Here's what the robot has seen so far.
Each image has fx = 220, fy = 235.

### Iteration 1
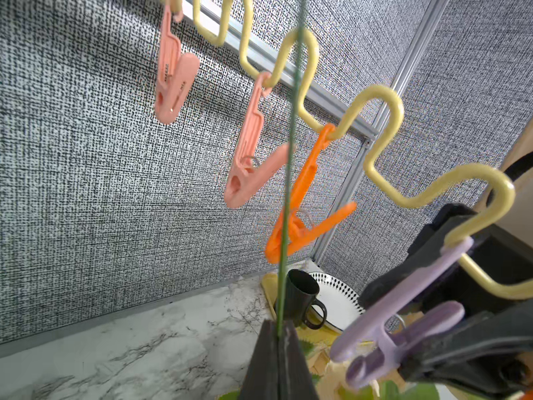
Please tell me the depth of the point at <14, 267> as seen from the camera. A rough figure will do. 304 mm.
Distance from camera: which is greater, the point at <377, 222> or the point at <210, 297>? The point at <377, 222>.
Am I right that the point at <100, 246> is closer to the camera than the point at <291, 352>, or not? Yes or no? No.
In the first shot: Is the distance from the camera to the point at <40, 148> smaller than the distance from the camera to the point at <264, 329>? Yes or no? No.

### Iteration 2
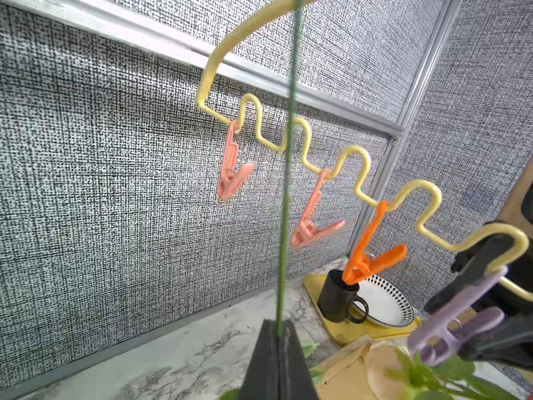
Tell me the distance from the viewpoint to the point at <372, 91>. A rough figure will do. 604 mm.
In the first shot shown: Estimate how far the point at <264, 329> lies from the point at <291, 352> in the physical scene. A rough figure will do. 15 mm.
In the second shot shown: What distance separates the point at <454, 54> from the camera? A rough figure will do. 643 mm.
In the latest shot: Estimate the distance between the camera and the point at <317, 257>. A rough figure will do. 767 mm.
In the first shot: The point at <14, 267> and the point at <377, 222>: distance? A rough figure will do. 820 mm.
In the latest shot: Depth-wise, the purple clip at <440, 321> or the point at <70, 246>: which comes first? The purple clip at <440, 321>.
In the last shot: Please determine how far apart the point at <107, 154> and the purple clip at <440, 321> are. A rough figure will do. 398 mm.
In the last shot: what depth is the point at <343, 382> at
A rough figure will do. 419 mm.
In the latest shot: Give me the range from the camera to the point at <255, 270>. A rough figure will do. 595 mm.
